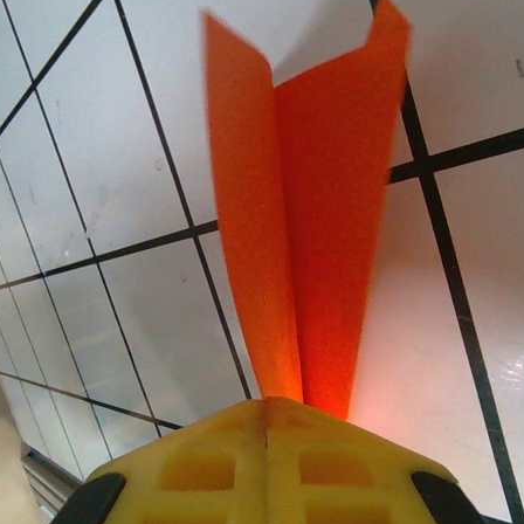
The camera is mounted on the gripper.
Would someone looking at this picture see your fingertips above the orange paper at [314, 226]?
No
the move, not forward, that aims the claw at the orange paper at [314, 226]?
Right 15 mm / up 20 mm
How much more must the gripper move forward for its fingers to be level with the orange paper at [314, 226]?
55 mm
